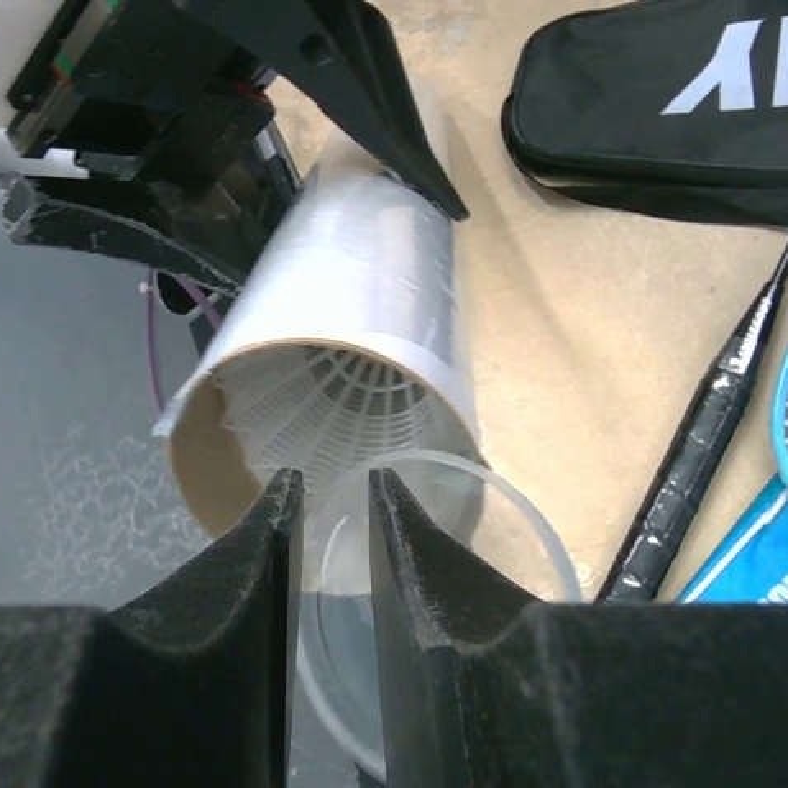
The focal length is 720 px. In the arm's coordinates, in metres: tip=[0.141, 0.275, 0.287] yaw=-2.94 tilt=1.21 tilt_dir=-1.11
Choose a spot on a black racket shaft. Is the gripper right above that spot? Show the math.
Black racket shaft: at (719, 403)
Spot straight below the gripper: (631, 532)
Error right in the picture ~ 0.047 m
Error up in the picture ~ 0.061 m
Picture right, in the arm's axes = (cos(yaw), sin(yaw)) = (cos(-2.94), sin(-2.94)) = (-0.980, -0.200)
Picture up, in the arm's axes = (-sin(yaw), cos(yaw)) = (0.200, -0.980)
Move = error right * picture right + error up * picture up = 0.047 * (-0.980, -0.200) + 0.061 * (0.200, -0.980) = (-0.034, -0.069) m
Target = tip + move = (0.141, 0.275) + (-0.034, -0.069) = (0.107, 0.206) m
Length of the move = sqrt((-0.034)**2 + (-0.069)**2) = 0.077 m
Lined up (within 0.02 m)? 0.077 >= 0.02, so no
